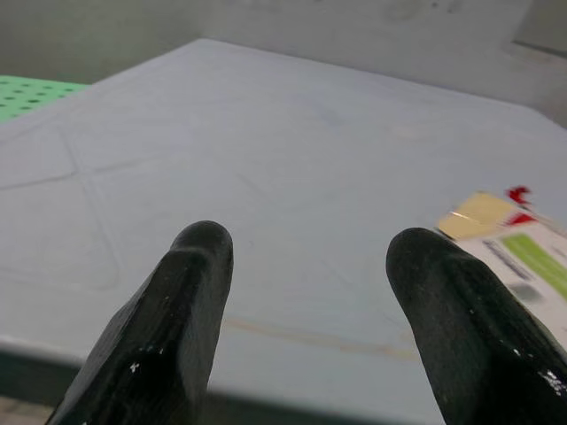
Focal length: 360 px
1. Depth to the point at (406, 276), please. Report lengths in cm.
9.4 centimeters
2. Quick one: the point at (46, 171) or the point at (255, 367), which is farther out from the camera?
the point at (46, 171)
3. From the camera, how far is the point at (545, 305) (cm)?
20.4 centimeters
